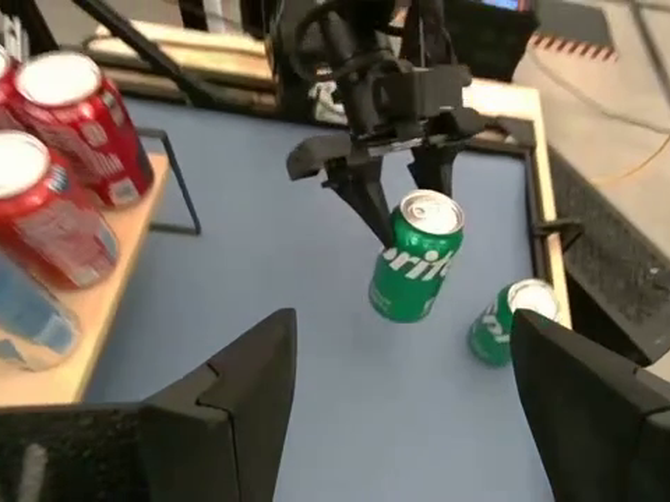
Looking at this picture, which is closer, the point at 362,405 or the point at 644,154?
the point at 362,405

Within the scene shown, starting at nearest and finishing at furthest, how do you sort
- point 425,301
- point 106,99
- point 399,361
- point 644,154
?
point 106,99 → point 425,301 → point 399,361 → point 644,154

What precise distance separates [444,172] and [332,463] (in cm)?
30.2

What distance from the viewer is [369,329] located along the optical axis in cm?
53.5

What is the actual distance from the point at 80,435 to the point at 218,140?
679 mm

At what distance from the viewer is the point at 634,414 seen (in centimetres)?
6.0

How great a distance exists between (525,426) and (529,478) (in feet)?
0.18

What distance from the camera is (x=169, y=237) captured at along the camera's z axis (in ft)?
1.93

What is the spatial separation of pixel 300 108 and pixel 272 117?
0.05 metres

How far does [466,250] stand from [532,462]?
0.27m

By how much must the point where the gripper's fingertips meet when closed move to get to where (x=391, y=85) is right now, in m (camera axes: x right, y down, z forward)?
(0.026, -0.147, 0.240)

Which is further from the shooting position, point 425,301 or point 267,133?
point 267,133

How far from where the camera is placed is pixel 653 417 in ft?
0.19

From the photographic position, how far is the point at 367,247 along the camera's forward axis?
0.60 metres

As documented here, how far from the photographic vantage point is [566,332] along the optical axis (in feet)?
0.29

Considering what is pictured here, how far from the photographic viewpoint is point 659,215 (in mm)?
1781

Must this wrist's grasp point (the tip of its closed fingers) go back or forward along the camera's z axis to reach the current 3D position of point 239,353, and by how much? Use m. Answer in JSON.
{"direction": "back", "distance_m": 0.028}

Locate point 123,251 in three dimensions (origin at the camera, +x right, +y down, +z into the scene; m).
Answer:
(-0.184, 0.001, 0.406)

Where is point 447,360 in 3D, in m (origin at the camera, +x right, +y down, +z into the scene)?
(0.132, 0.128, 0.519)

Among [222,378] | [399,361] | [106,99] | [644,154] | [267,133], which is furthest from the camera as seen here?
[644,154]

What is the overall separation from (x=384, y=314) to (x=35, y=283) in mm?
277

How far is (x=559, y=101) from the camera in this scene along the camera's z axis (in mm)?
2105

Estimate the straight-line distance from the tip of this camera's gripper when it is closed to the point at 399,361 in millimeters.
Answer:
425

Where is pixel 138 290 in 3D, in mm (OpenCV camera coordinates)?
(-231, 47, 549)

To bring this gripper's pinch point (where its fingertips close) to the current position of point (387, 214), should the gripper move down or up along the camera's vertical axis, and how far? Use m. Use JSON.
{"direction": "up", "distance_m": 0.049}

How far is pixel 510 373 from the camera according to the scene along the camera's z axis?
0.51 meters
